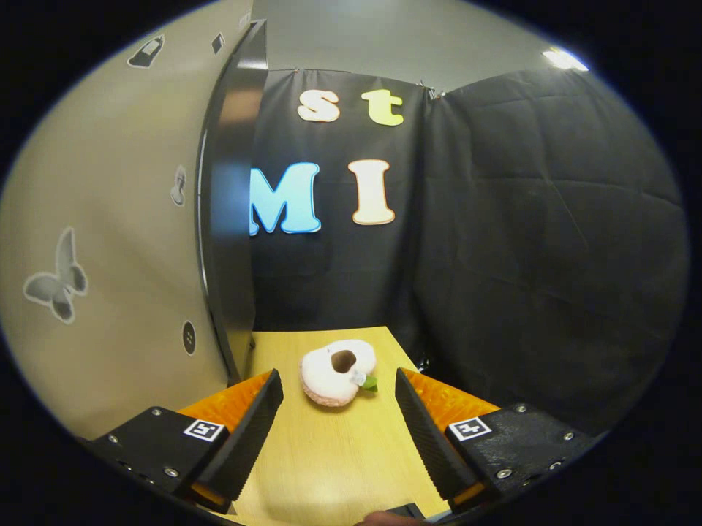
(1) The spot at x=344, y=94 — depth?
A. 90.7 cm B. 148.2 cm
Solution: A
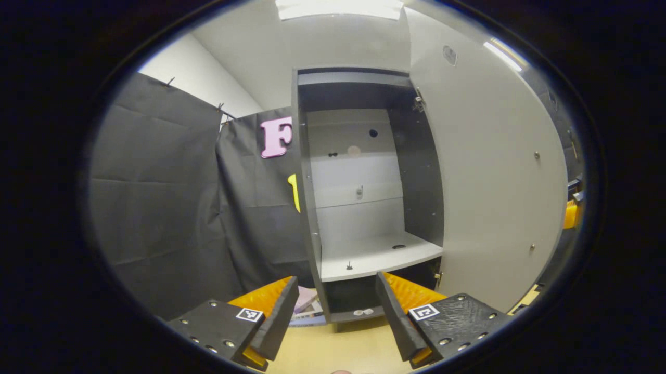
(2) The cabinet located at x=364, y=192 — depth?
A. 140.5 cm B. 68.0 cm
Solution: B
